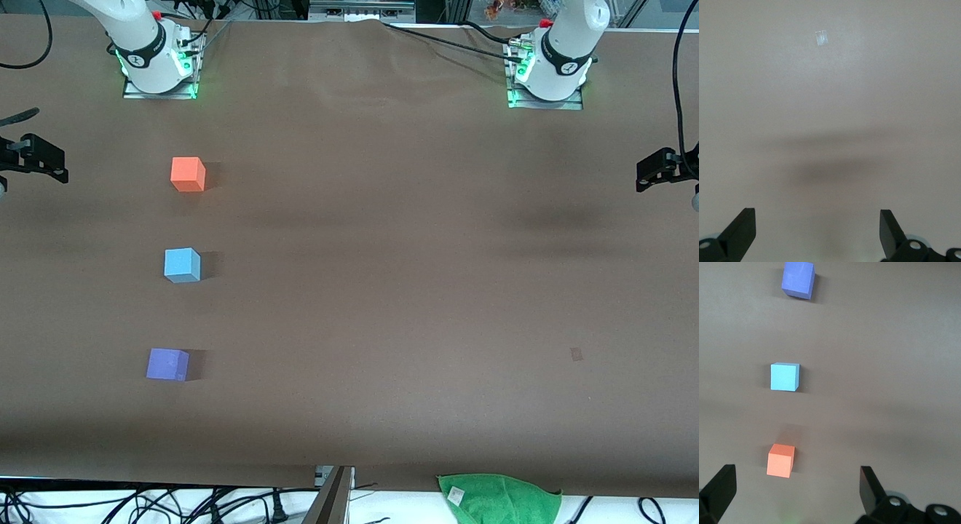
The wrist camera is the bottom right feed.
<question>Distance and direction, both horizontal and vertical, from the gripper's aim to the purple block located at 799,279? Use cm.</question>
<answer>Correction is 1.8 cm to the left and 27.0 cm up.</answer>
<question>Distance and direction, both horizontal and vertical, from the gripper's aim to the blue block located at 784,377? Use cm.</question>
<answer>Correction is 5.5 cm to the left and 5.9 cm up.</answer>
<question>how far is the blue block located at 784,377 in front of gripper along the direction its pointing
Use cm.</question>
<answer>Roughly 33.9 cm ahead of the tips.</answer>
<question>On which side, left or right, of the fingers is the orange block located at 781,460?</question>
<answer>Left, that's it.</answer>
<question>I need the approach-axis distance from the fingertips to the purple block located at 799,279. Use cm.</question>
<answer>31.8 cm.</answer>
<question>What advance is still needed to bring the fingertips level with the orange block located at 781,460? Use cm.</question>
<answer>The orange block located at 781,460: 37.4 cm.</answer>
